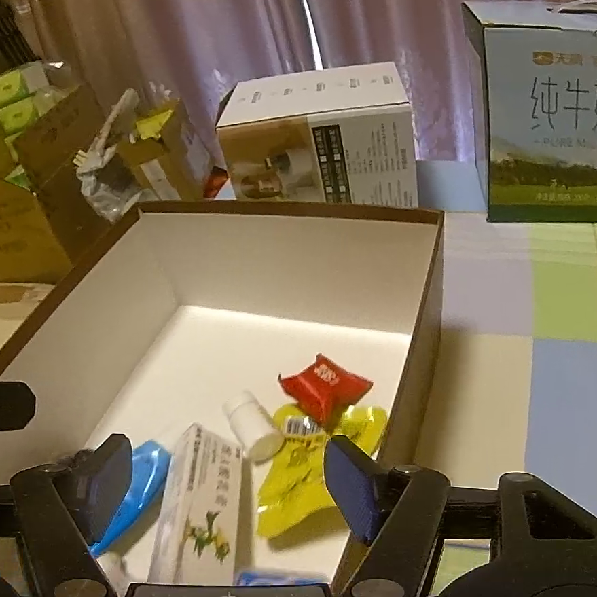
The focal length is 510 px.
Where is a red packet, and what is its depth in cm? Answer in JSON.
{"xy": [322, 384], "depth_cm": 32.0}
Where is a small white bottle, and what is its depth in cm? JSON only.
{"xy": [250, 425], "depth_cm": 31.8}
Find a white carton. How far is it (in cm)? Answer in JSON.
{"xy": [206, 507], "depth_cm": 26.4}
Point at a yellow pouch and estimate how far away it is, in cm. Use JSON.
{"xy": [308, 469], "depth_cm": 28.6}
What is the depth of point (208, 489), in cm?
27.5
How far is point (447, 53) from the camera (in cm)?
109.7
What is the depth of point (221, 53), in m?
1.322
